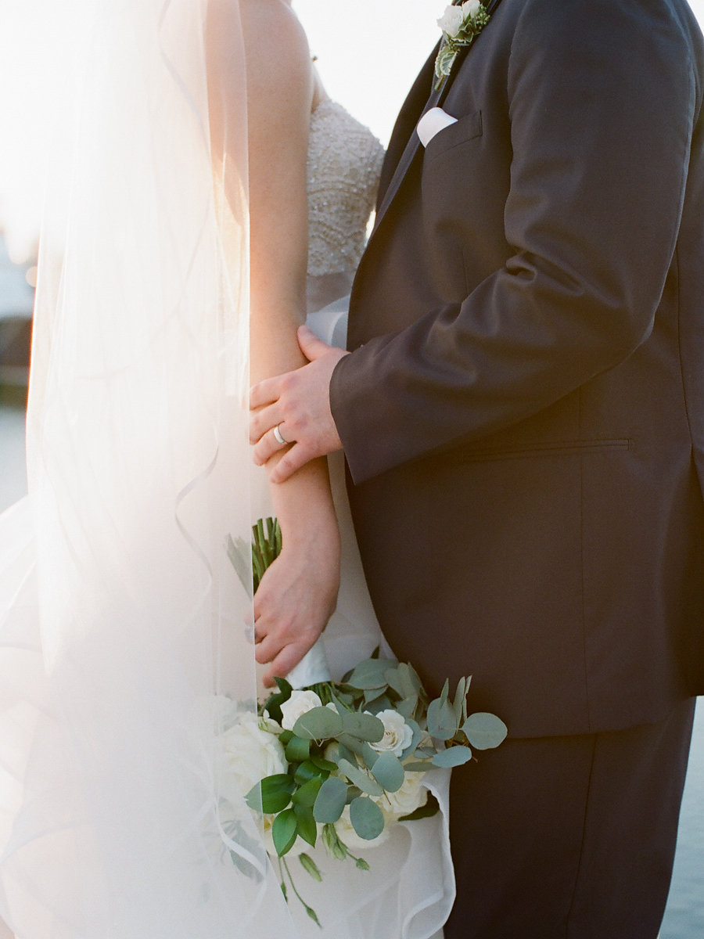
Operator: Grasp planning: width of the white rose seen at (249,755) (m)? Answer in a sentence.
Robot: I'd estimate 0.08 m.
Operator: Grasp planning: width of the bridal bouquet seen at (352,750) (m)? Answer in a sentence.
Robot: I'd estimate 0.26 m.
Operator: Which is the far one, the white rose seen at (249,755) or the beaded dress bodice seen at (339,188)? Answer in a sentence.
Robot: I'd go with the beaded dress bodice.
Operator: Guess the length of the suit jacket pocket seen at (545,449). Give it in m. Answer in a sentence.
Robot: I'd say 0.16 m.
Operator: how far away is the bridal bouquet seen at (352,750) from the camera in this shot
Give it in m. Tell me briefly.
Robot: Close to 1.26 m.
